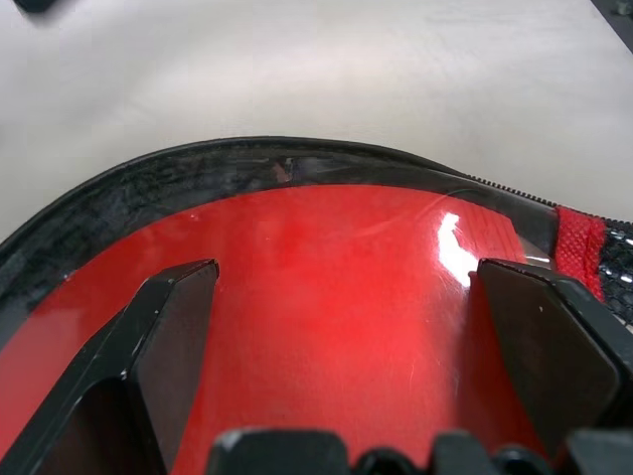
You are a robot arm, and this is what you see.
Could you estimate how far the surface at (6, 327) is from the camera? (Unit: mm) 111 millimetres.
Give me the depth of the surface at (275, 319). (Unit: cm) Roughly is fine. 10 centimetres.
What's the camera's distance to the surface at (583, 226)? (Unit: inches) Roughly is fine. 4 inches.
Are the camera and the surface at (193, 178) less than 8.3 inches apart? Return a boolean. True
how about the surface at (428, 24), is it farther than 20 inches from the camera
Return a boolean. False
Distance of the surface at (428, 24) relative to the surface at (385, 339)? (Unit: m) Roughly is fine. 0.20 metres.
